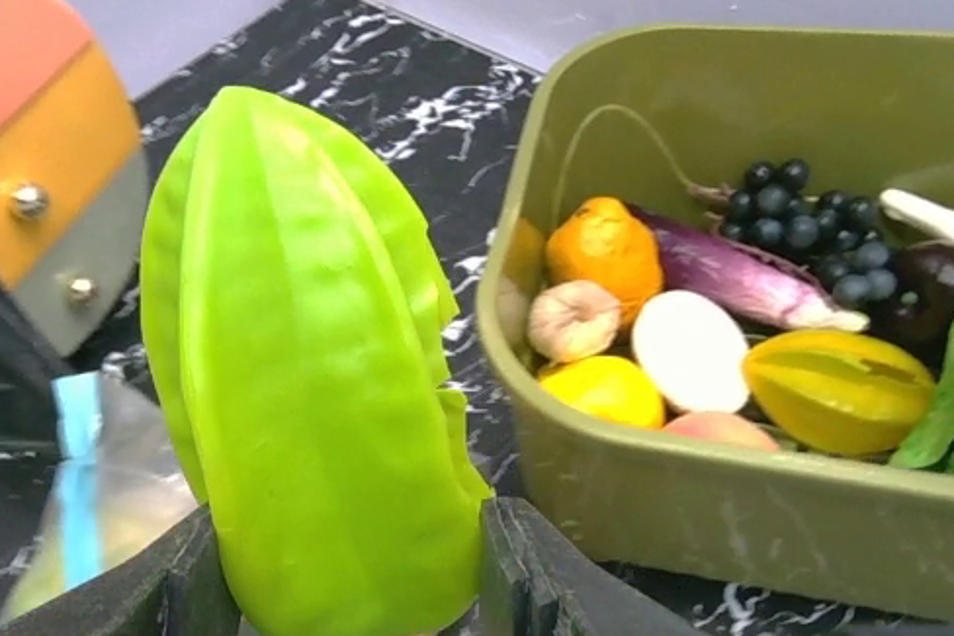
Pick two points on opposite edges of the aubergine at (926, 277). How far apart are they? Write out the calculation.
Actual span: about 6.1 cm
Edges: (900, 347), (941, 240)
Span in the image = sqrt((941 - 900)^2 + (347 - 240)^2) = 115 px
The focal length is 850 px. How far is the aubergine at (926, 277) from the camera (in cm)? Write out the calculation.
Depth = focal length * actual span / span in the image = 850 * 6.1 / 115 = 45.1 cm
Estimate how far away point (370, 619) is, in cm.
13.5
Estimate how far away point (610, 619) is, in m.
0.09
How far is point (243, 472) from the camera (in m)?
0.12
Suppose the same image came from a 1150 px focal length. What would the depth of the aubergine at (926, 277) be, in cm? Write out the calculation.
Depth = focal length * actual span / span in the image = 1150 * 6.1 / 115 = 61.0 cm
